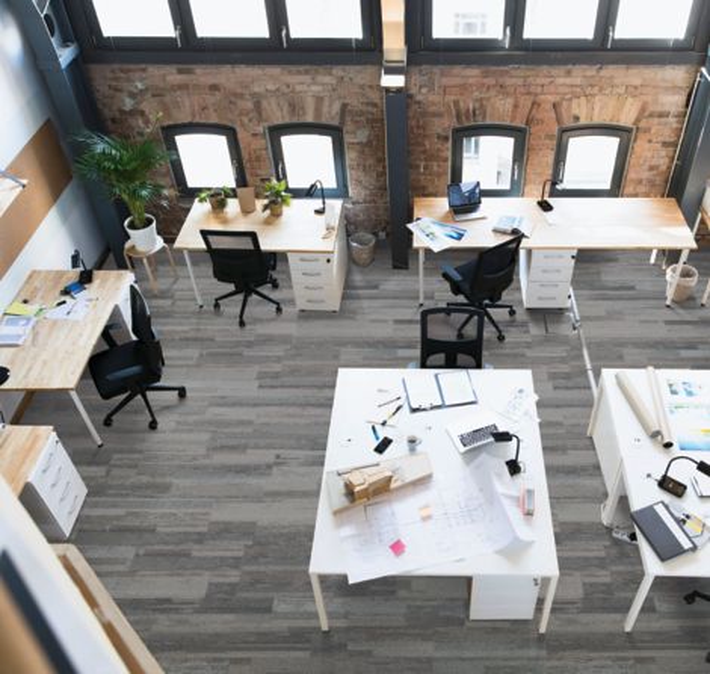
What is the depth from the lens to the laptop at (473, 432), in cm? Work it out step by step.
Opposite edges: (450, 438), (498, 419)
Real span across the line of sight: about 32.6 cm
Span in the image = sqrt((498 - 450)^2 + (438 - 419)^2) = 52 px
Focal length: about 690 px
Depth = focal length * real span / span in the image = 690 * 32.6 / 52 = 432.6 cm
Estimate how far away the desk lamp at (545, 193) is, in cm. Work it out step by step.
Opposite edges: (548, 178), (544, 212)
Real span across the line of sight: about 32.2 cm
Span in the image = sqrt((548 - 544)^2 + (212 - 178)^2) = 34 px
Depth = focal length * real span / span in the image = 690 * 32.2 / 34 = 653.5 cm
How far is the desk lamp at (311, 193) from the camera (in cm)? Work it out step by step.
Opposite edges: (316, 179), (320, 215)
Real span across the line of sight: about 34.5 cm
Span in the image = sqrt((320 - 316)^2 + (215 - 179)^2) = 36 px
Depth = focal length * real span / span in the image = 690 * 34.5 / 36 = 661.2 cm
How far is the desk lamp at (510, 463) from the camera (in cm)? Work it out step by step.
Opposite edges: (497, 430), (517, 475)
Real span across the line of sight: about 30.4 cm
Span in the image = sqrt((517 - 497)^2 + (475 - 430)^2) = 49 px
Depth = focal length * real span / span in the image = 690 * 30.4 / 49 = 428.1 cm
